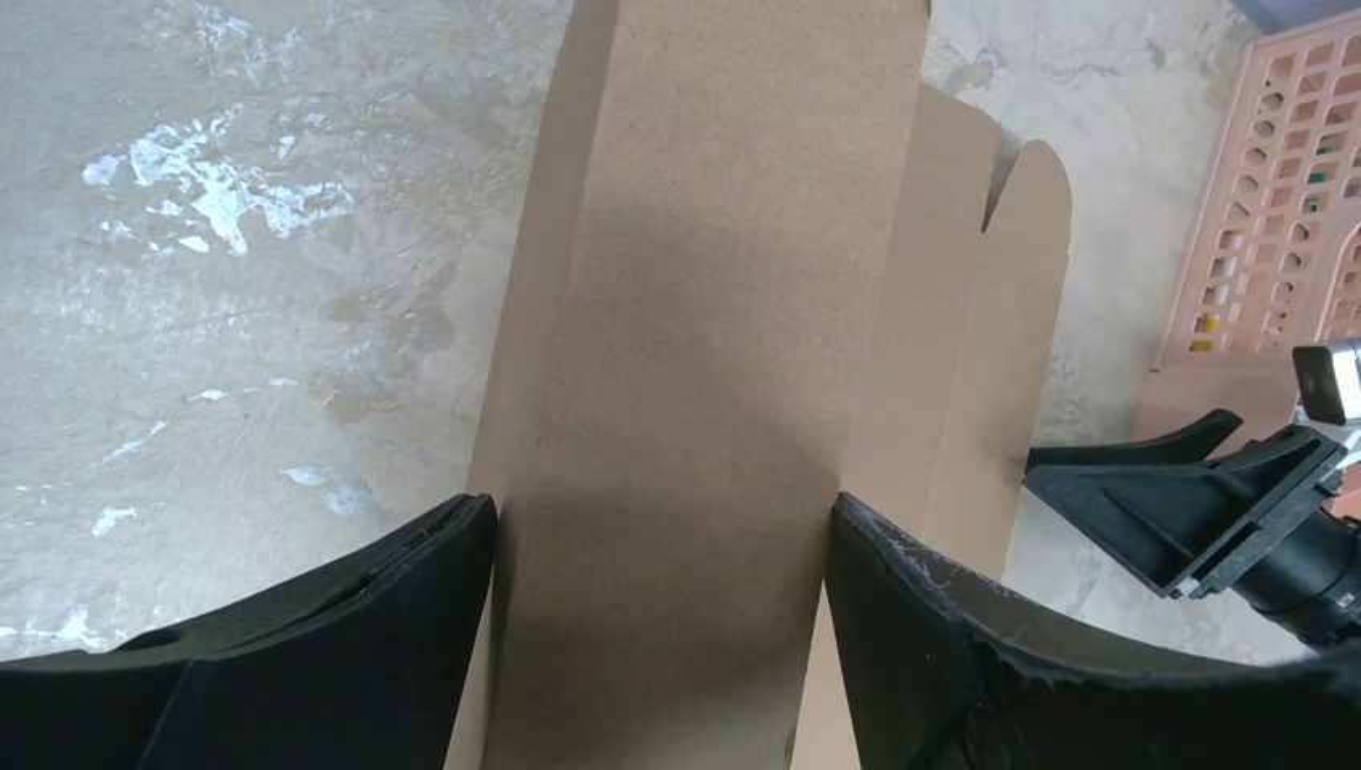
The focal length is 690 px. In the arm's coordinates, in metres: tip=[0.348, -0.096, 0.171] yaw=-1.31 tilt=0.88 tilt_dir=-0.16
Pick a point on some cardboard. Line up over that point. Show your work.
Cardboard: at (938, 448)
Going straight down, the gripper lands at: (654, 508)
Offset right in the picture ≈ 0.238 m
Offset up in the picture ≈ -0.018 m, after correcting for the viewing angle (in raw pixels, the point is above the landing spot)
Picture right, in the arm's axes = (cos(yaw), sin(yaw)) = (cos(-1.31), sin(-1.31)) = (0.258, -0.966)
Picture up, in the arm's axes = (-sin(yaw), cos(yaw)) = (0.966, 0.258)
Move = offset right × picture right + offset up × picture up = 0.238 × (0.258, -0.966) + (-0.018) × (0.966, 0.258) = (0.044, -0.235) m
New position = tip + move = (0.348, -0.096) + (0.044, -0.235) = (0.392, -0.331) m
Distance to move = √(0.044² + (-0.235)²) = 0.239 m
Lined up before moving (within 0.02 m)? 0.239 ≥ 0.02, so no
